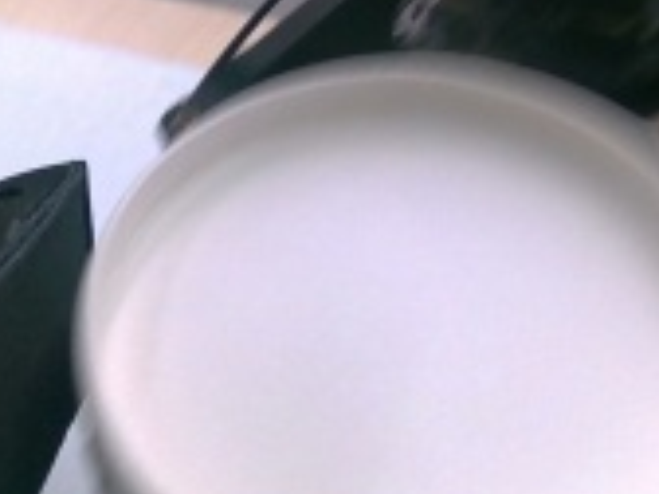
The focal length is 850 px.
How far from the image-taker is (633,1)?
143 mm

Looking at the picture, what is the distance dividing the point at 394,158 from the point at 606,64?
0.079m

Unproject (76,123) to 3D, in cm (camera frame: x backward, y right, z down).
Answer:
(-46.2, -13.9, -6.8)

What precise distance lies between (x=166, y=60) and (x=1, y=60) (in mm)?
98

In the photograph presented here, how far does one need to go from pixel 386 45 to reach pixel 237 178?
9.0 centimetres

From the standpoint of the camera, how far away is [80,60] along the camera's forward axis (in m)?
0.511

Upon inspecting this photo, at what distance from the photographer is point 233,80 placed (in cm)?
16.8

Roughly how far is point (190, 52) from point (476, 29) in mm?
423

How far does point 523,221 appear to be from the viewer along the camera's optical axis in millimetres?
84

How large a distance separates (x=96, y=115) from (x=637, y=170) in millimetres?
424

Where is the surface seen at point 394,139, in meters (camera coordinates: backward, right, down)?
(-0.089, 0.007, -0.011)

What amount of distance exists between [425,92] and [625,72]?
0.077m

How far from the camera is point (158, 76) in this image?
1.671ft

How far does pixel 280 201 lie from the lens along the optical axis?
0.085 m

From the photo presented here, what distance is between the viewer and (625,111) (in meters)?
0.153

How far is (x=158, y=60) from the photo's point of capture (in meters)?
0.522

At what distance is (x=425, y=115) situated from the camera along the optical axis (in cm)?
8.9

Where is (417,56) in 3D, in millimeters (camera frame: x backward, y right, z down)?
(-159, 17, -36)
